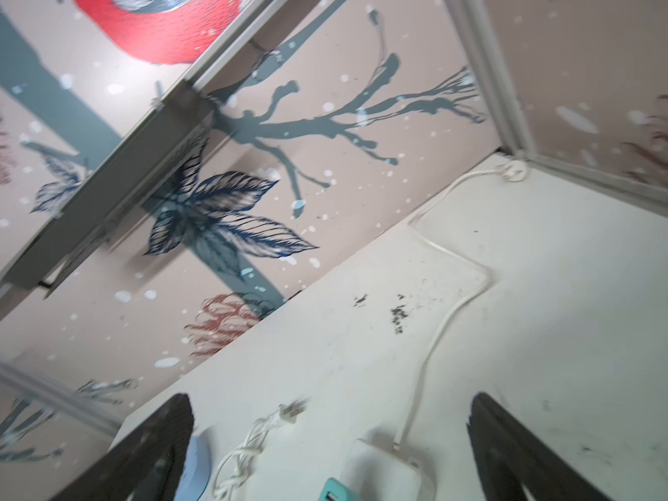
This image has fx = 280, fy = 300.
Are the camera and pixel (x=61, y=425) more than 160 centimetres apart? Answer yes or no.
No.

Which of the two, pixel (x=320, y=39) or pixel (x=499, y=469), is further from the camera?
Pixel (x=320, y=39).

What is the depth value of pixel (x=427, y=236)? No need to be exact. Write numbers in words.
Forty-nine centimetres.

